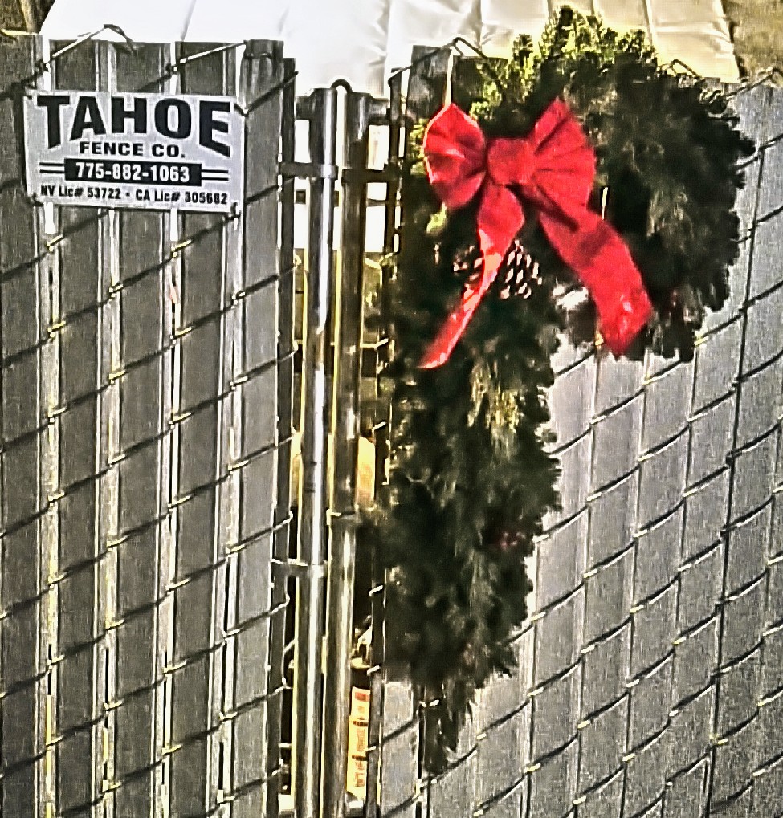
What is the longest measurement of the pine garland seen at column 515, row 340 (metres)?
1.06 m
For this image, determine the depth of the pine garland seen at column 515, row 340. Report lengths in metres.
2.14 m
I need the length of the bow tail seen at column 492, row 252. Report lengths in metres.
0.26 m
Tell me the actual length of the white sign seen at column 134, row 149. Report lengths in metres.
0.31 m
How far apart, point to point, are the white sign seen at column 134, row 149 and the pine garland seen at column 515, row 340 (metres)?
0.60 m
